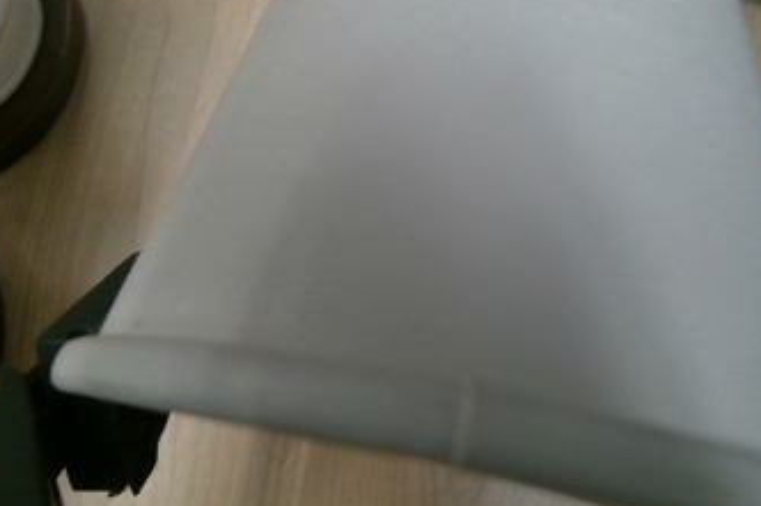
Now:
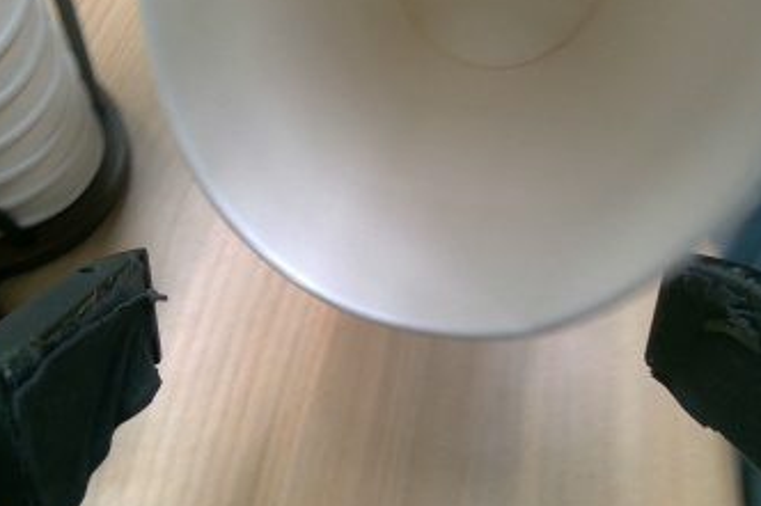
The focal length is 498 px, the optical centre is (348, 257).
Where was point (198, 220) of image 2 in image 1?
[181, 93]
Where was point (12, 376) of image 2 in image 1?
on the gripper
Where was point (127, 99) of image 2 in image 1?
out of view
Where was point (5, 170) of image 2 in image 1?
out of view
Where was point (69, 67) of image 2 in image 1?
out of view
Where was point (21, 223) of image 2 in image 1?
out of view
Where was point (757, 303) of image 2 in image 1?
on the gripper
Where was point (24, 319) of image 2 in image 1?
on the gripper
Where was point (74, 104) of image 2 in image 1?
out of view
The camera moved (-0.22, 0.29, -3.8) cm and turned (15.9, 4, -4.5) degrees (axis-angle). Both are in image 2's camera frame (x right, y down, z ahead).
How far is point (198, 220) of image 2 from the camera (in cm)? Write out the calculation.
In image 1: (181, 93)
Lens distortion: small
Corrected for the turn = (181, 93) rotated by (-15.9, -4, 4.5) degrees = (159, 221)
Parallax in x = 159 - 198 = -39 px
Pixels from centre = 159 - 348 = -189 px
Depth = (focal length * move right - pixels from centre * move ahead) / parallax = (498 * (-0.22) - (-189) * (-3.8)) / (-39) = (-109.56 - 718.2) / (-39) = -827.76 / (-39) = 21.2 cm
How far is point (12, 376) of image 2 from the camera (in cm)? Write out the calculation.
In image 1: it moves with the camera, so can't triangulate
Estimated depth ≈ 5.6 cm
